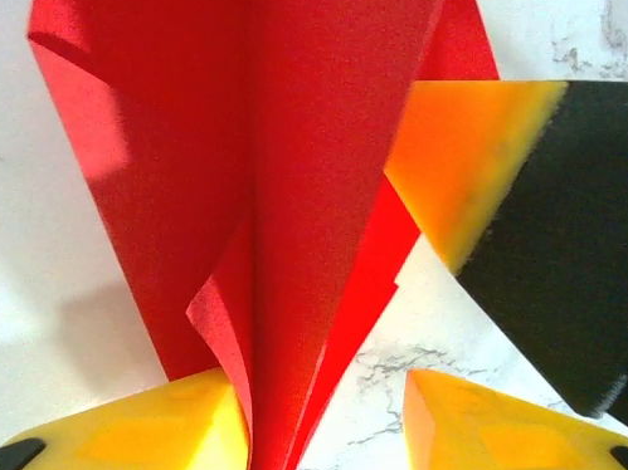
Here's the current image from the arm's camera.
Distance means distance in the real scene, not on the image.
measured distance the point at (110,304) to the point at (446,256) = 6.3 cm.
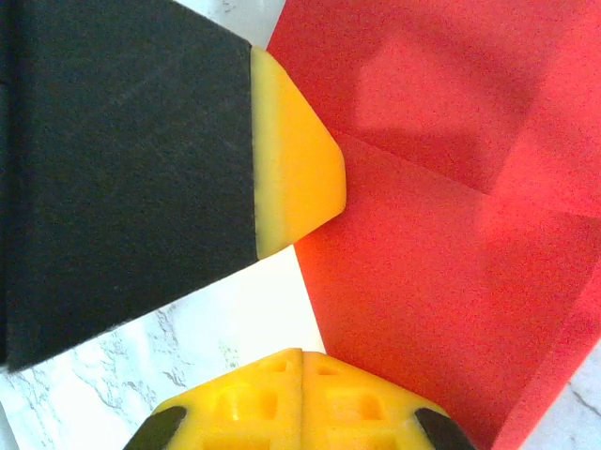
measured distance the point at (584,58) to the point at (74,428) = 22.8 cm.
